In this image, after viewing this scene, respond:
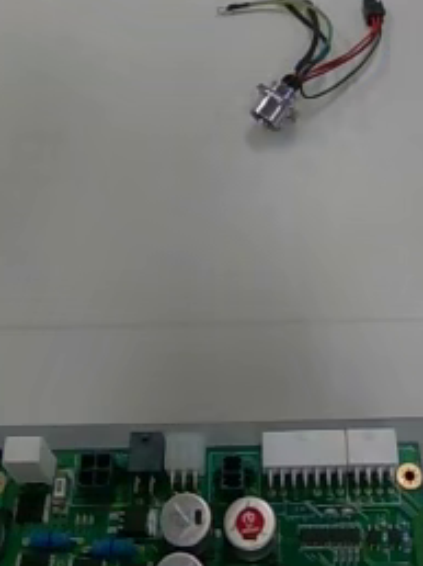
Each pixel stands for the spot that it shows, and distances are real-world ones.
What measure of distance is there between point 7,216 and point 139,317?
5.11 inches

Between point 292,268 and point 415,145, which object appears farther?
point 415,145

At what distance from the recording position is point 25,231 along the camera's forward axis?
1.981 feet

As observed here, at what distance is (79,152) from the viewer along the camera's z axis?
2.092 ft

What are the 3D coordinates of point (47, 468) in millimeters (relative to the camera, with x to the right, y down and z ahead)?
(-60, 67, 337)

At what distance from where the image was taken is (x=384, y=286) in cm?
55.5

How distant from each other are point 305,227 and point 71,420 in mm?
194

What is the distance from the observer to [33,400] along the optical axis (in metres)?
0.536

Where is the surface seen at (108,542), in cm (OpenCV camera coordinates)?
(-3.7, 9.1, 33.1)

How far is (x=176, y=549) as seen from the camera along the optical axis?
0.319 meters

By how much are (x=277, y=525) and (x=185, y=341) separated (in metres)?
0.236

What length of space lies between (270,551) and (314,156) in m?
0.349

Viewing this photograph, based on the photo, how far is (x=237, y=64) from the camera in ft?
2.204

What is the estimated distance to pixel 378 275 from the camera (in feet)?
1.836

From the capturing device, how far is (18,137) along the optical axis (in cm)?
65.1

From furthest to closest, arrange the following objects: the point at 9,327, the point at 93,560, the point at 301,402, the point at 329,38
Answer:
the point at 329,38, the point at 9,327, the point at 301,402, the point at 93,560

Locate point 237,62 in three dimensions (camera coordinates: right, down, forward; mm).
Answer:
(21, -176, 673)

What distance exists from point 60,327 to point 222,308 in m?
0.103

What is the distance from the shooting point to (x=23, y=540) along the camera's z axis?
0.337 metres

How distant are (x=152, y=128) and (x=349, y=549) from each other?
1.291 feet

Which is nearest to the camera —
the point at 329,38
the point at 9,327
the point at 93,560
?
the point at 93,560

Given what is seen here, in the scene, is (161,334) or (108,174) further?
(108,174)

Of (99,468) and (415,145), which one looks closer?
(99,468)
